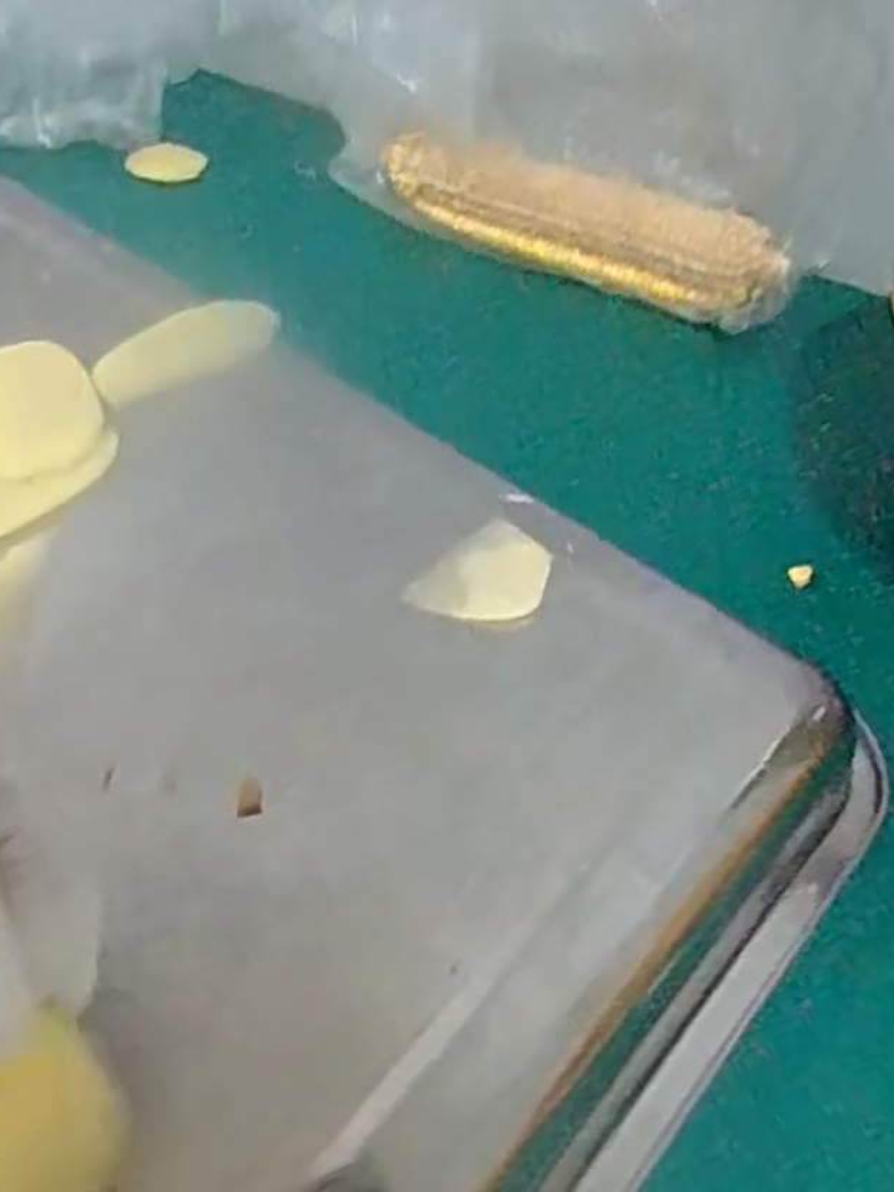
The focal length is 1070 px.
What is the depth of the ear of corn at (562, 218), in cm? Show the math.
Opposite edges: (380, 166), (789, 289)
Actual size ≈ 21.5 cm
Size in the image = √((789 - 380)² + (289 - 166)²) = 427 px
Depth = focal length × actual size / size in the image = 1070 × 21.5 / 427 = 53.9 cm
